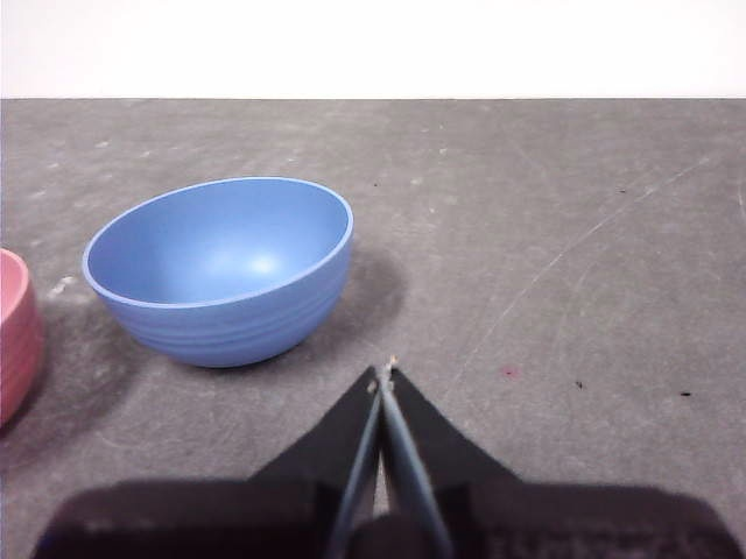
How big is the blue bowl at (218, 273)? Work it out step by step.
Real size ≈ 13.4 cm
Edge pixels: (83, 271), (346, 271)
Size in the image = 346 - 83 = 263 px
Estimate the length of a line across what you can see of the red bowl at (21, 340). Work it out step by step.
Real size ≈ 7.4 cm
Edge pixels: (21, 259), (21, 402)
Size in the image = 402 - 259 = 143 px
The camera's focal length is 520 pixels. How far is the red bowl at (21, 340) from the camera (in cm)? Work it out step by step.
Distance from the camera = focal length × real size / size in the image = 520 × 7.4 / 143 = 26.9 cm
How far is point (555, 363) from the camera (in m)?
0.299
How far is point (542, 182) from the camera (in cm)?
49.8
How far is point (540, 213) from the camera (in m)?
0.447
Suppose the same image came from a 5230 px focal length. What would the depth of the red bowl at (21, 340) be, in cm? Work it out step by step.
Distance from the camera = focal length × real size / size in the image = 5230 × 7.4 / 143 = 270.6 cm
